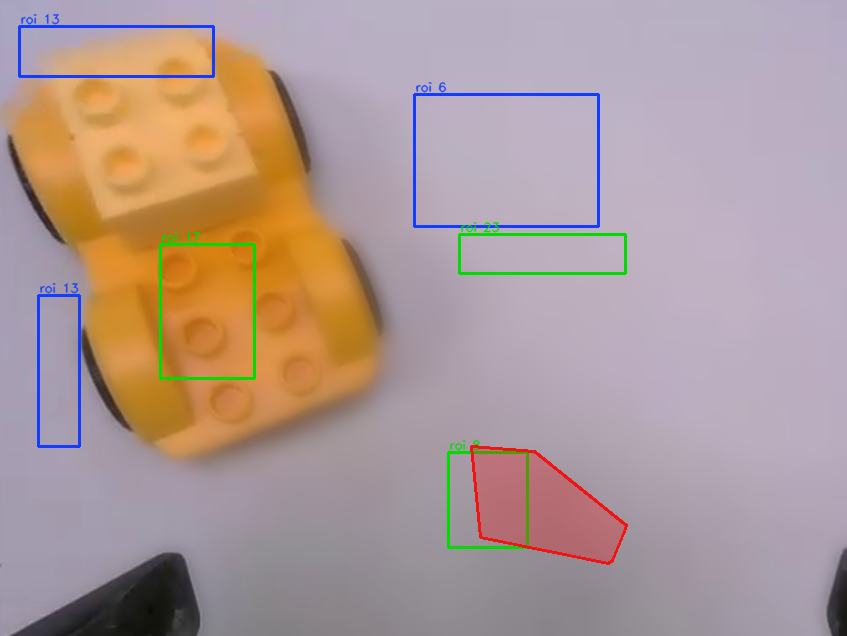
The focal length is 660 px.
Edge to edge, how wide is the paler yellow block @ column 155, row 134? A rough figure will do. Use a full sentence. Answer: In reality, the paler yellow block @ column 155, row 134 is 2 in wide.
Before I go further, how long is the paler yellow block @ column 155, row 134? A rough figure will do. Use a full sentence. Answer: At its longest, the paler yellow block @ column 155, row 134 measures roughly 4 in.
